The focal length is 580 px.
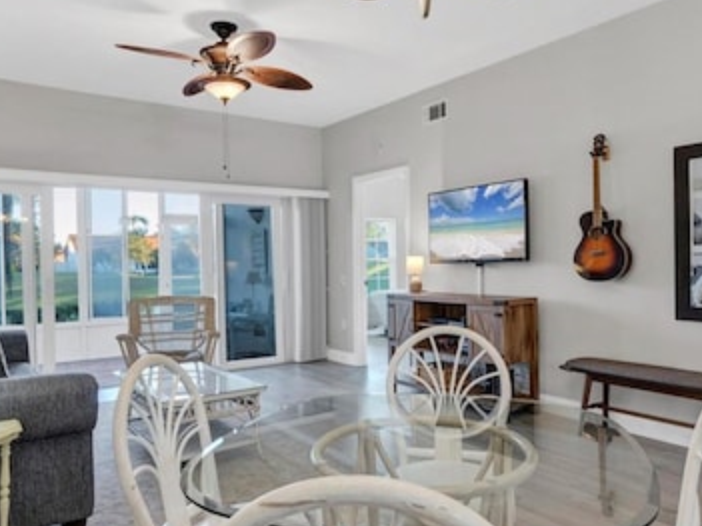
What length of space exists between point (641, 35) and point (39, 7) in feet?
13.1

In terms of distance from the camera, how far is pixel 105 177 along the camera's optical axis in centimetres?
586

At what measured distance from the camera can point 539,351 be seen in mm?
4577

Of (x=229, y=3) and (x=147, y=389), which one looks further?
(x=229, y=3)

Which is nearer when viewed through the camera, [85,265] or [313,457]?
[313,457]

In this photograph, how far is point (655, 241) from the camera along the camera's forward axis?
3.86 m

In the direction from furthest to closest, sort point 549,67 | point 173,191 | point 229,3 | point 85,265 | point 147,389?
point 85,265, point 173,191, point 549,67, point 229,3, point 147,389

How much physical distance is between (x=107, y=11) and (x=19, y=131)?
2.21 meters

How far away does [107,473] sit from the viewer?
347cm

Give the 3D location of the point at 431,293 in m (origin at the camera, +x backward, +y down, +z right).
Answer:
(-5.42, 0.28, 0.75)

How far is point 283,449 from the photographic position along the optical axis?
206 cm

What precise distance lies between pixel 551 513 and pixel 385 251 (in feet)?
27.1

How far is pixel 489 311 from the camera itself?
4.46 metres

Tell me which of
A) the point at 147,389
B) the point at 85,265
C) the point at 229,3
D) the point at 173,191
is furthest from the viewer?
the point at 85,265

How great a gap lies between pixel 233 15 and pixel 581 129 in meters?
2.61

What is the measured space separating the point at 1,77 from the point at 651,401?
5.97m

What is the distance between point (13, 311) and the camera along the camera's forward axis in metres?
5.63

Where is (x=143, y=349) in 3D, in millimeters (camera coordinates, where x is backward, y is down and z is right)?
(-4904, 728, -1751)

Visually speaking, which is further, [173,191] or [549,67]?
[173,191]

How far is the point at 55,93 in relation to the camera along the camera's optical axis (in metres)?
5.66

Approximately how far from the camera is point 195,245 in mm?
7736

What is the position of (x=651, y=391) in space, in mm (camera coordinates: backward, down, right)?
(-3583, 799, 1868)

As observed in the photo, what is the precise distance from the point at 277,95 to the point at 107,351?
4.49 metres
